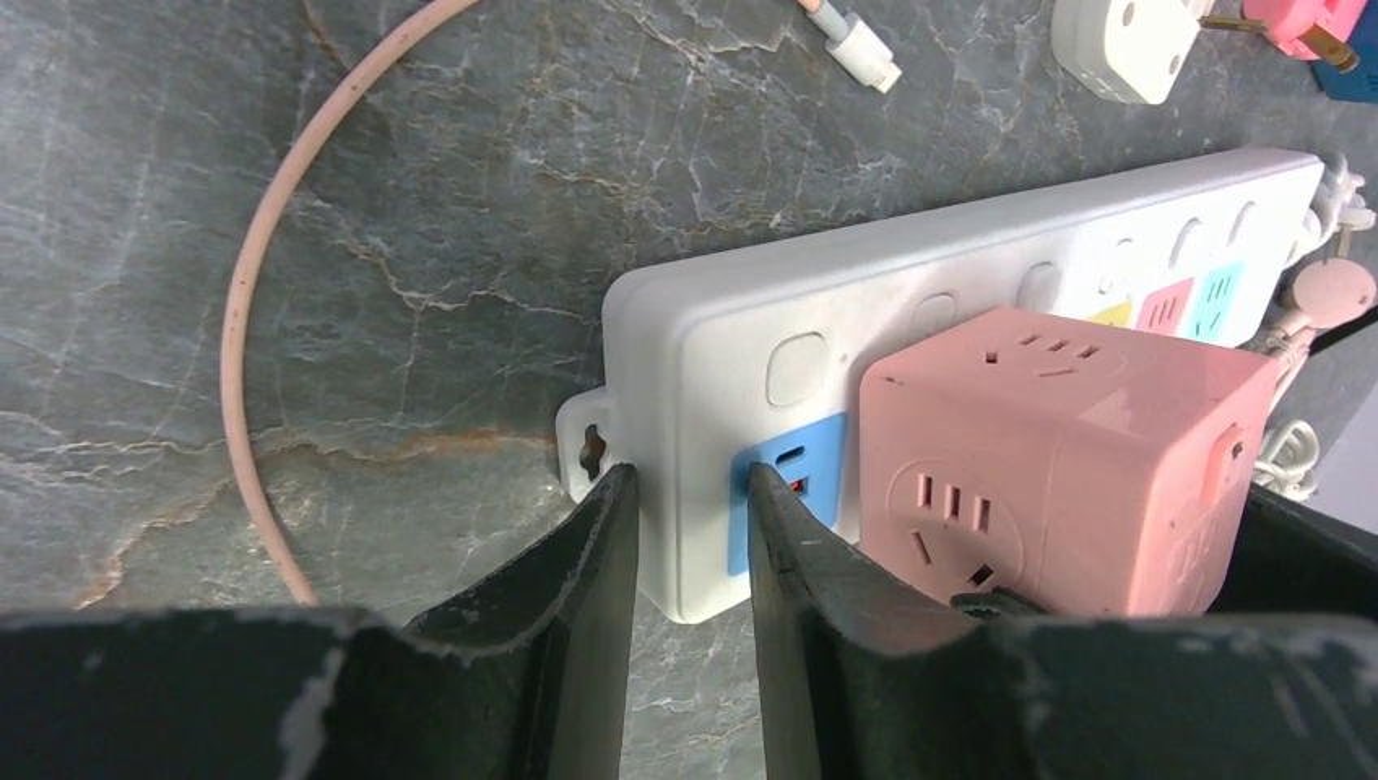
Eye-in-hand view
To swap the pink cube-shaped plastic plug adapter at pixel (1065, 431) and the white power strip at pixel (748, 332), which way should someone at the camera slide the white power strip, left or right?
Right.
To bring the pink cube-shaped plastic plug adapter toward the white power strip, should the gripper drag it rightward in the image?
No.
